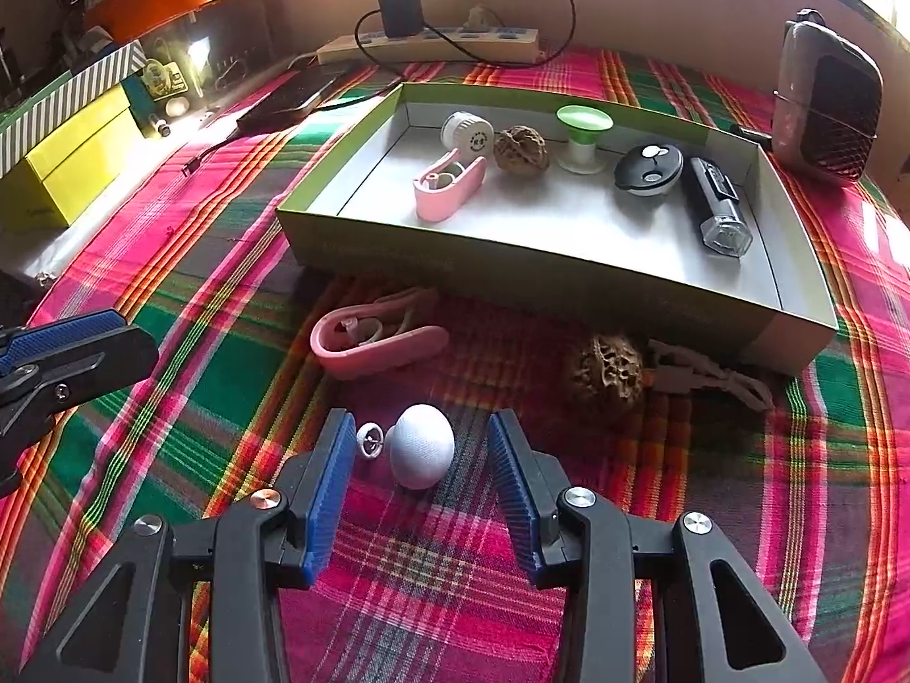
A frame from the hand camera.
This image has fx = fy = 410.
How far does the camera sit from the small white ball? -> 110 millimetres.
Ignore everything else; how wide is the small white ball? -> 20 millimetres.
How far is the plaid cloth from me, looking through this camera? -> 101 millimetres.
What's the distance from my viewpoint to the pink clip? -> 143 millimetres.
quick check: the brown nut or the green box closer to cam? -> The brown nut.
